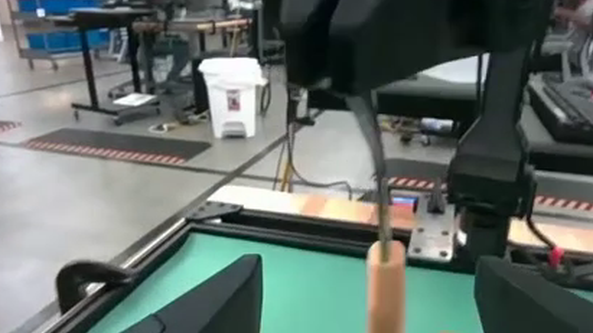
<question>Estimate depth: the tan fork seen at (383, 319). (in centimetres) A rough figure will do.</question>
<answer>about 11 cm</answer>
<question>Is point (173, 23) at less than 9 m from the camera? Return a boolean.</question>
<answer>true</answer>
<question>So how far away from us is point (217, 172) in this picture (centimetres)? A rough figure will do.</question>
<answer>about 317 cm</answer>
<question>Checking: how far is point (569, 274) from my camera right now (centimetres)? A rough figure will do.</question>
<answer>about 48 cm</answer>
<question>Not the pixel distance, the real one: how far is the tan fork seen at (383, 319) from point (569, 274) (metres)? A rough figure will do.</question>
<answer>about 0.47 m</answer>
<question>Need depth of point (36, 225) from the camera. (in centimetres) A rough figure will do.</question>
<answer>about 248 cm</answer>
